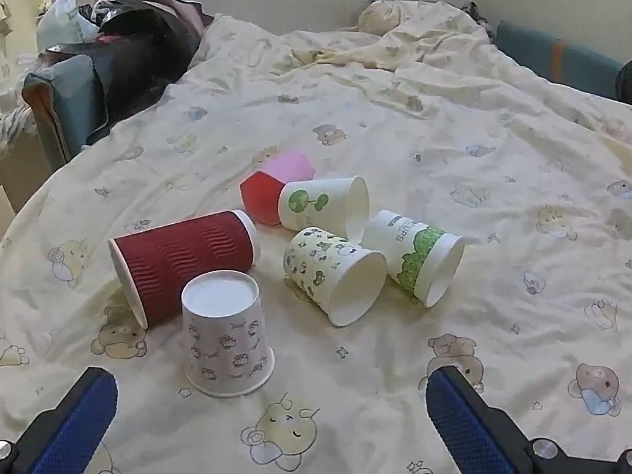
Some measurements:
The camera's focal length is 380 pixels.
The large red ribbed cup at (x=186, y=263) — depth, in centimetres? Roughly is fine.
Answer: 32 cm
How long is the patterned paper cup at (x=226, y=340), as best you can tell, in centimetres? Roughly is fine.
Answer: 9 cm
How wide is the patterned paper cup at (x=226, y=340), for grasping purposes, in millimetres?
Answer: 56 mm
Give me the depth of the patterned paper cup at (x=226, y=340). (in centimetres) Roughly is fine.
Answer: 24 cm
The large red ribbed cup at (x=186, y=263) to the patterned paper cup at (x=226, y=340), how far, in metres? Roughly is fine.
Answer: 0.10 m
